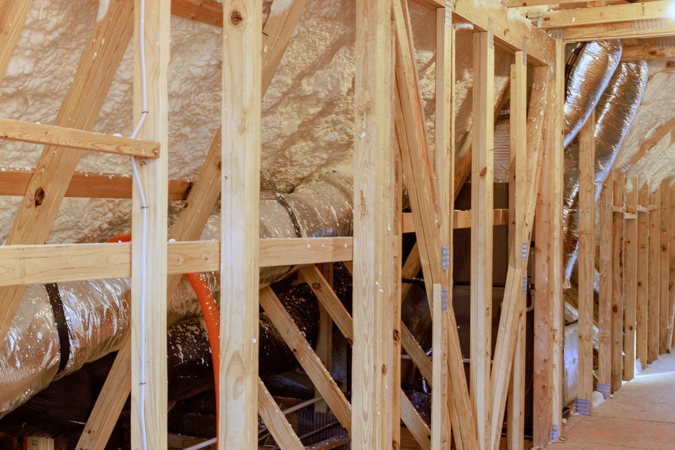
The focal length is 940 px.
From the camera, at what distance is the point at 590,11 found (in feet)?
16.2

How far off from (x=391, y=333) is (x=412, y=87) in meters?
0.90

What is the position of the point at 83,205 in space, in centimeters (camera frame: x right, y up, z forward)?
(-93, 7, 346)

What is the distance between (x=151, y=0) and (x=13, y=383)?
63.4 inches

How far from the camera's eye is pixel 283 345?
5.03 meters

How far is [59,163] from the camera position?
275 cm

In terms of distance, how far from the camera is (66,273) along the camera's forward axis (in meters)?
1.86

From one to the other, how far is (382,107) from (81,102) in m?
1.03

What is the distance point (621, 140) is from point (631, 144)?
112 centimetres

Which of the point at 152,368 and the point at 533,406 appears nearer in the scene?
the point at 152,368

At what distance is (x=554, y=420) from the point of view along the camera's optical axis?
17.7 ft

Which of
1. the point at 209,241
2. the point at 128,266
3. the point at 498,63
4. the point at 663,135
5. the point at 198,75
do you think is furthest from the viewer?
the point at 663,135

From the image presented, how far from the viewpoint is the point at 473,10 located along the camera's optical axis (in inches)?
158

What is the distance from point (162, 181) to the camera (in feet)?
6.88

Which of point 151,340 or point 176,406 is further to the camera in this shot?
point 176,406

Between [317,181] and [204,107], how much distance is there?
141cm

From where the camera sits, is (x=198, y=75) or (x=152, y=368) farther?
(x=198, y=75)

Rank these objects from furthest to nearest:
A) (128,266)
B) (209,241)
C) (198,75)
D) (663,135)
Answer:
1. (663,135)
2. (198,75)
3. (209,241)
4. (128,266)

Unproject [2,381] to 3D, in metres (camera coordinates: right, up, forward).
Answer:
(-1.09, -0.51, 3.07)

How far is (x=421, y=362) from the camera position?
15.4 feet

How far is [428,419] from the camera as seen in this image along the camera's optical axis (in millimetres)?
5581

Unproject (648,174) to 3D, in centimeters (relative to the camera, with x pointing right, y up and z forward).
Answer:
(272, 44, 819)

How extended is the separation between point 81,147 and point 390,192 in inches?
63.3
